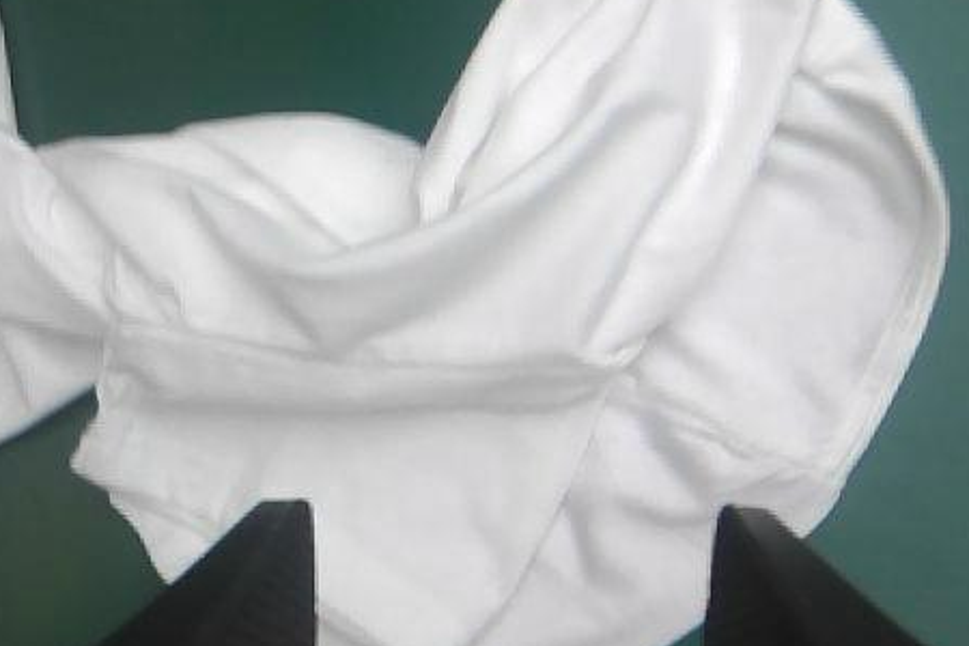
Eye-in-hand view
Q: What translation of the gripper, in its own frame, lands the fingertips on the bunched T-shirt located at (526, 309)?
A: 0.8cm right, 6.6cm down and 25.5cm forward
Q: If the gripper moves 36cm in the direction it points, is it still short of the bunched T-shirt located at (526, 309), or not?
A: no
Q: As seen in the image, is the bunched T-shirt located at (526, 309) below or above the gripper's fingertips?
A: above
